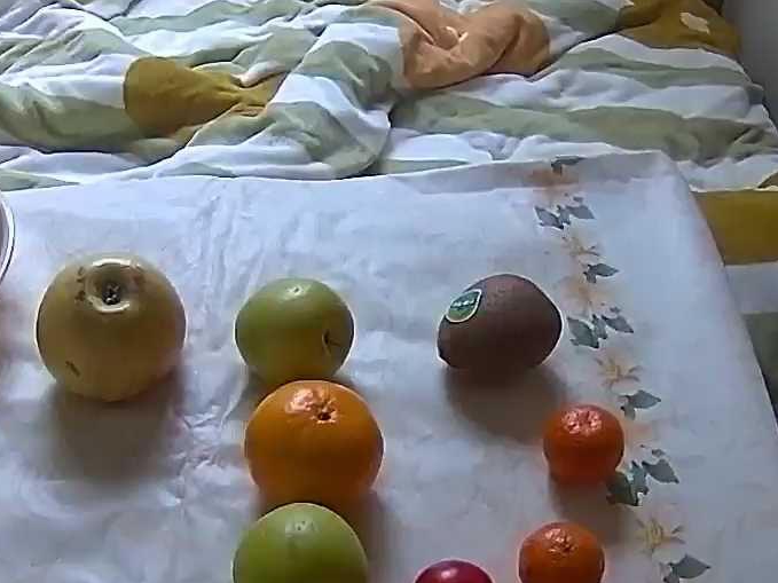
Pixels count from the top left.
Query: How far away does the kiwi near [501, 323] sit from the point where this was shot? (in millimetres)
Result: That's 396 millimetres.
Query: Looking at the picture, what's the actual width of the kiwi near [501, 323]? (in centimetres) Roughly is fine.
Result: The kiwi near [501, 323]: about 6 centimetres.
